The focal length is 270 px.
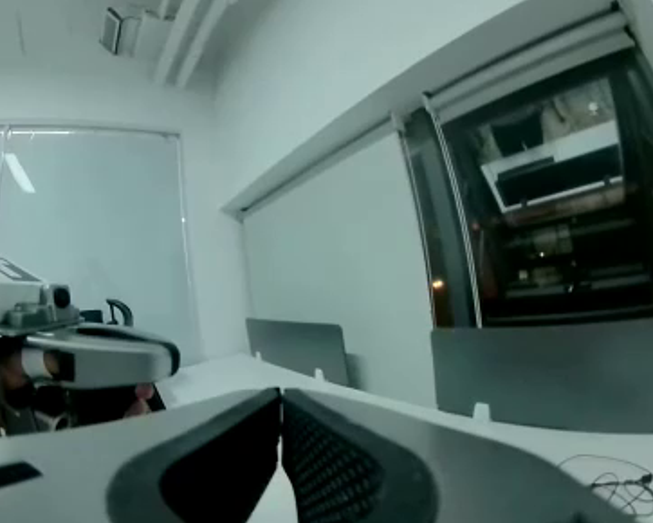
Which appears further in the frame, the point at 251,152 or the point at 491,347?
the point at 251,152

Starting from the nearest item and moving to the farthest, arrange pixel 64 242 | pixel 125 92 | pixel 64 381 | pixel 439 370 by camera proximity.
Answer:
pixel 64 381, pixel 439 370, pixel 64 242, pixel 125 92

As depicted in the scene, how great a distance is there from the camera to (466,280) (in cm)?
91.3

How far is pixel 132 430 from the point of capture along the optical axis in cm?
6.3

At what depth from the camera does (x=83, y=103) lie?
1.196 m

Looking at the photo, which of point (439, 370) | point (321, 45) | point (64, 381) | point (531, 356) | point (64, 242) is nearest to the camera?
point (64, 381)

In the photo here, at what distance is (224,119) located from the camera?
1663 mm

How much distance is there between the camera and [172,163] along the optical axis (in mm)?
1590

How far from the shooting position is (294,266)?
4.709 ft

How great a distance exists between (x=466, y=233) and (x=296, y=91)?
0.933 metres

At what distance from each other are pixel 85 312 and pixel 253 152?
49.36 inches

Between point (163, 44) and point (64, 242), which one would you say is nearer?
point (64, 242)

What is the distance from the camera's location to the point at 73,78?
1136 millimetres

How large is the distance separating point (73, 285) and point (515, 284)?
6.715ft

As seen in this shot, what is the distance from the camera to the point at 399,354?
1017mm

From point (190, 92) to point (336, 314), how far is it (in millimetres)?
1934

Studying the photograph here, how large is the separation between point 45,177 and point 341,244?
1.742 metres

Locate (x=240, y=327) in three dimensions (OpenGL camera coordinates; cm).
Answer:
(-56.7, -44.9, -173.9)

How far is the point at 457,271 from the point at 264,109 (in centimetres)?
121.1

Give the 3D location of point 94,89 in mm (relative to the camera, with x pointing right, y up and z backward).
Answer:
(-1536, 1181, -1241)

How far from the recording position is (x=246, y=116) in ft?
4.746

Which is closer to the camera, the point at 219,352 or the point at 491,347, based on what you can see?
the point at 491,347

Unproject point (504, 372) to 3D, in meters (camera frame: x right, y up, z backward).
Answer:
(0.422, -0.259, -0.575)
